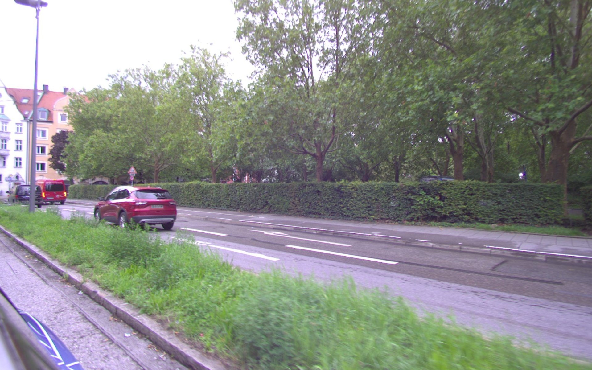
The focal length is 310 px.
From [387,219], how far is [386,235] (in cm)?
379

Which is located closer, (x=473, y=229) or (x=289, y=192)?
(x=473, y=229)

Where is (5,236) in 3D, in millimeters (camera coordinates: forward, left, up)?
(9763, 9086, -1634)

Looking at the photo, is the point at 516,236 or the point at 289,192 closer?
the point at 516,236

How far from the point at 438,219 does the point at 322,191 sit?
5480 millimetres

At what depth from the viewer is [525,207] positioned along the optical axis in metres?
11.4

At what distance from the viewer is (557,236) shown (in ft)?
32.2

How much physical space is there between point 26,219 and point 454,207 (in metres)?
16.5

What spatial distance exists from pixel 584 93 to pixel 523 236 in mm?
4543

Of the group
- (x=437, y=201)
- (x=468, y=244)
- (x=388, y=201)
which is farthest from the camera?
(x=388, y=201)

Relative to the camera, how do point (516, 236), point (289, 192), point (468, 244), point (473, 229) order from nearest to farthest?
1. point (468, 244)
2. point (516, 236)
3. point (473, 229)
4. point (289, 192)

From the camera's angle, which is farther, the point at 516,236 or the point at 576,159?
the point at 576,159

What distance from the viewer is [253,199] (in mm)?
19084

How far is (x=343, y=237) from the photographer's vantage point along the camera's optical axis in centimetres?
1085

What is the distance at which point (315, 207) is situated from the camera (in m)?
16.0

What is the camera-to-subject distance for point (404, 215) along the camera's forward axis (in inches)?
527

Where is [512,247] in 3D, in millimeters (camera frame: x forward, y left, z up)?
(8118, -5833, -1626)

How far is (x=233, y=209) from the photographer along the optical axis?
67.5 feet

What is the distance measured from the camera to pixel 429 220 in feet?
42.8

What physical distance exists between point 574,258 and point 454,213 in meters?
5.51

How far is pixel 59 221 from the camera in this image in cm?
1102

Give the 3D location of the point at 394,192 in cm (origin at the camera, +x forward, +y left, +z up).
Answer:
(1347, -451, -36)

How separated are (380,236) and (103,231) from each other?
8014 millimetres
